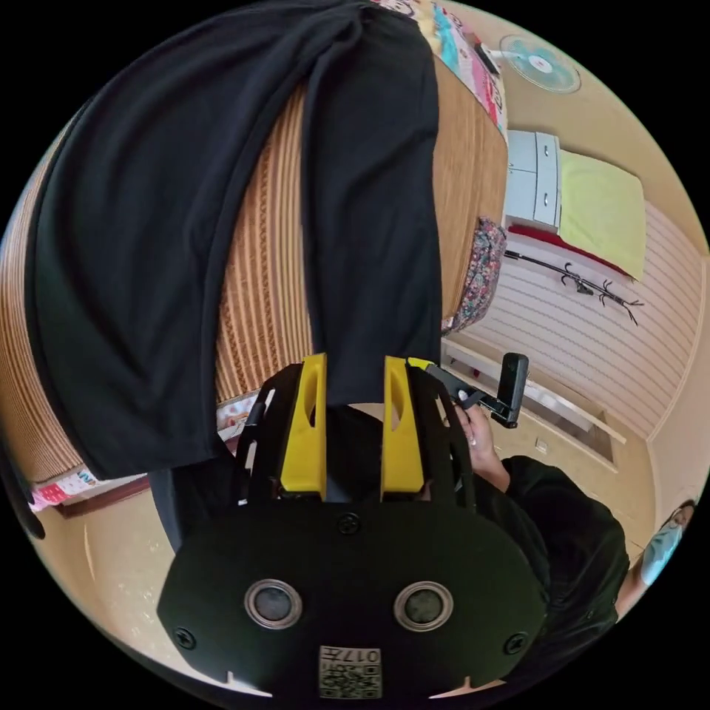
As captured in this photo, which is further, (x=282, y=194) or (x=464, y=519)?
(x=282, y=194)

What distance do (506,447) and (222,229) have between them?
5.922 ft

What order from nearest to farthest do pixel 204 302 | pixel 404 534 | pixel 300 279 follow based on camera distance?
pixel 404 534 → pixel 204 302 → pixel 300 279

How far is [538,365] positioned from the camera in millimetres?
2127

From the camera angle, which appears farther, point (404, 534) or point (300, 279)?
point (300, 279)

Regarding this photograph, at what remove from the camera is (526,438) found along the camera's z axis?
50.10 inches

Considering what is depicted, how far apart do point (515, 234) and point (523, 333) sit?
126.9cm

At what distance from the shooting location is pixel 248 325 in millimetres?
283

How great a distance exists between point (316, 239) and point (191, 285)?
7.47 inches

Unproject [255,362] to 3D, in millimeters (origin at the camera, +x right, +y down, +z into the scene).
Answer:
(-168, -1, 316)

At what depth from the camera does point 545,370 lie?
2036mm

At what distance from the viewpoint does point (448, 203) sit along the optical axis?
0.447 m

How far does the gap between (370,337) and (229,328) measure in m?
0.273

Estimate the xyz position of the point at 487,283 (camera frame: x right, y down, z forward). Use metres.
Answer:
(0.546, -0.337, 0.750)

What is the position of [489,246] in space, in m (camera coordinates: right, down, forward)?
(0.510, -0.456, 0.648)

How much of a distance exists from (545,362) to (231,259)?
3125 mm

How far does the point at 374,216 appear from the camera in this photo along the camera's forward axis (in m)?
0.325

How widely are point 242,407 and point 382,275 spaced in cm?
36.2

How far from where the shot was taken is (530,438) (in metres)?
1.273

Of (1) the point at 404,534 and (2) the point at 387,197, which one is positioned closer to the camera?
(1) the point at 404,534

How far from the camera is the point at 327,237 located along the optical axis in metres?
0.292

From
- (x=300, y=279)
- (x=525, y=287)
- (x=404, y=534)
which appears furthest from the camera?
(x=525, y=287)

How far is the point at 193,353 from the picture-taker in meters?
0.234
